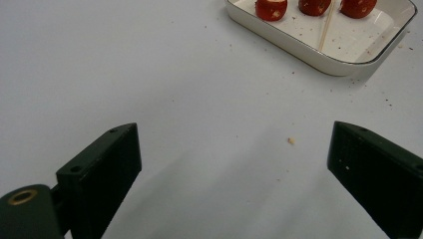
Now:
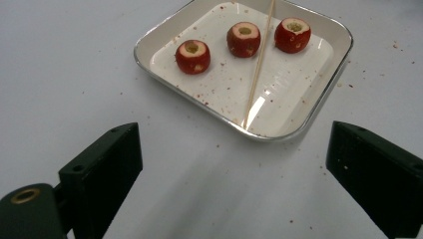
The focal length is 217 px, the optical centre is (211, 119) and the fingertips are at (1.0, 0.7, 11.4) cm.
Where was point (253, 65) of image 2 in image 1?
[321, 22]
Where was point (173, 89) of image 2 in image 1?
[252, 27]
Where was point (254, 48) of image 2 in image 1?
[325, 6]
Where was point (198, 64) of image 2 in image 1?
[277, 10]
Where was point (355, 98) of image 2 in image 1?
[413, 60]
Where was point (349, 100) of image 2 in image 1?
[408, 60]
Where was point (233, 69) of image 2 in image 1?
[304, 22]
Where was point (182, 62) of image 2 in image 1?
[262, 7]
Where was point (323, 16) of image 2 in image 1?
out of view
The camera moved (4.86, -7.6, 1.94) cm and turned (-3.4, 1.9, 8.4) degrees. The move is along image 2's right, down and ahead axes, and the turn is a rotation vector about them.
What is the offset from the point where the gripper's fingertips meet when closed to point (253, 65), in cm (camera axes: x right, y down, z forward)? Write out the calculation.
Same point in image 1: (321, 22)
Lens distortion: small
With the camera's turn undone = (321, 22) rotated by (3.4, -1.9, -8.4) degrees = (299, -7)
Disparity in y = -7 - 65 = -72 px
Pixels from centre = -7 - 119 = -126 px
Depth = (focal length * move down - pixels from centre * move ahead) / disparity = (217 * (-7.6) - (-126) * 1.94) / (-72) = (-1649.2 - (-244.44)) / (-72) = -1404.76 / (-72) = 19.5 cm
Right of the camera = (x - centre x) * depth / focal length = (253 - 211) * 19.5 / 217 = 3.8 cm
Down from the camera = (y - centre y) * depth / focal length = (65 - 119) * 19.5 / 217 = -4.9 cm
Offset = (right, down, depth) - fingertips = (3.8, -4.9, 19.5) - (1.0, 0.7, 11.4) = (2.8, -5.6, 8.1) cm
Between the fingers? no
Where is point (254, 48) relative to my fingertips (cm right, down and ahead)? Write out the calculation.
Same point in image 1: (325, 6)
Lens distortion: small
With the camera's turn undone = (325, 6) rotated by (3.4, -1.9, -8.4) degrees = (301, -24)
Disparity in y = -24 - 48 = -72 px
Pixels from centre = -24 - 119 = -143 px
Depth = (focal length * move down - pixels from centre * move ahead) / disparity = (217 * (-7.6) - (-143) * 1.94) / (-72) = (-1649.2 - (-277.42)) / (-72) = -1371.78 / (-72) = 19.1 cm
Right of the camera = (x - centre x) * depth / focal length = (254 - 211) * 19.1 / 217 = 3.8 cm
Down from the camera = (y - centre y) * depth / focal length = (48 - 119) * 19.1 / 217 = -6.2 cm
Offset = (right, down, depth) - fingertips = (3.8, -6.2, 19.1) - (1.0, 0.7, 11.4) = (2.8, -6.9, 7.7) cm
Between the fingers? no
